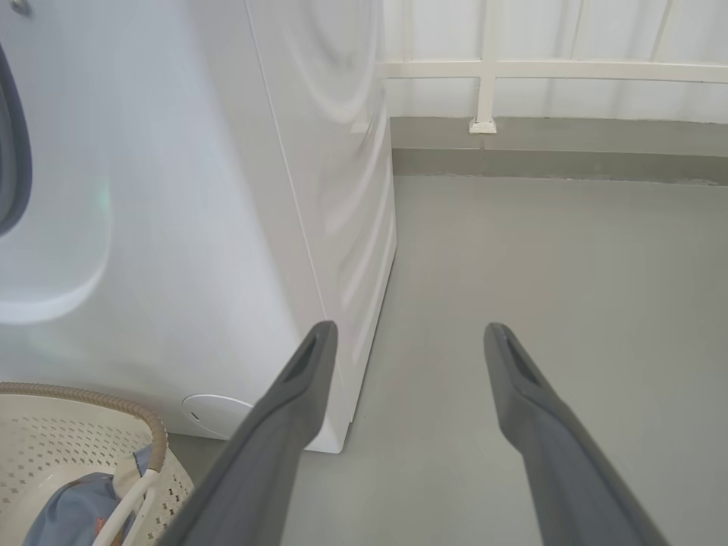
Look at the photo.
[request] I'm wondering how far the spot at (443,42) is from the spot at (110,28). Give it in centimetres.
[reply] 98.4
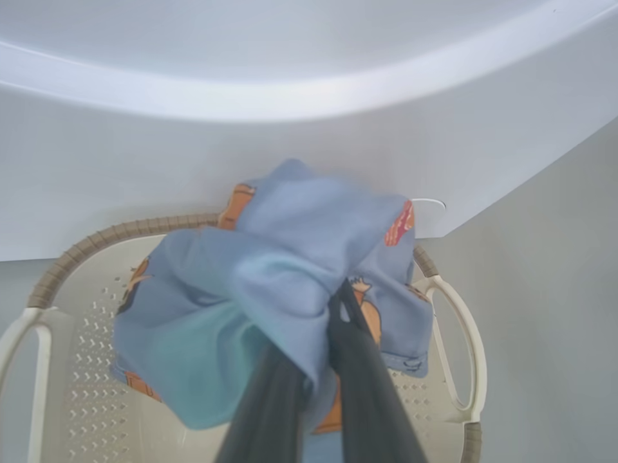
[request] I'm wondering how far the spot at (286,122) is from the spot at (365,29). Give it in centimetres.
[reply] 6.5
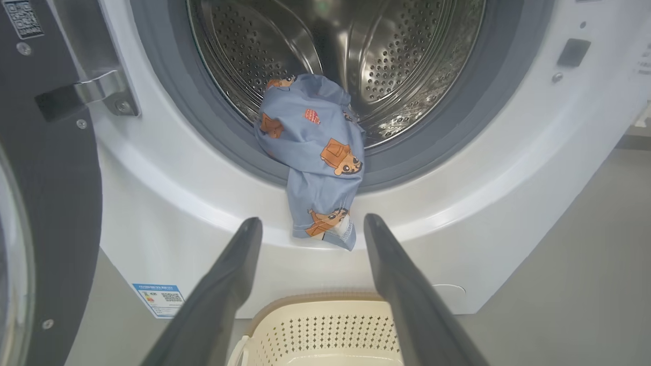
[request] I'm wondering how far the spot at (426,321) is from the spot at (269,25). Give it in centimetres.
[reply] 59.5
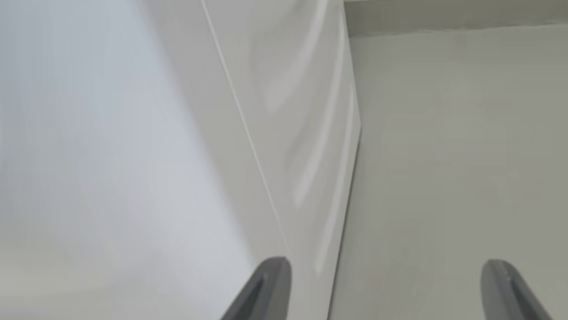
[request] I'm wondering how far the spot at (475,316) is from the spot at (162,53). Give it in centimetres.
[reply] 39.6
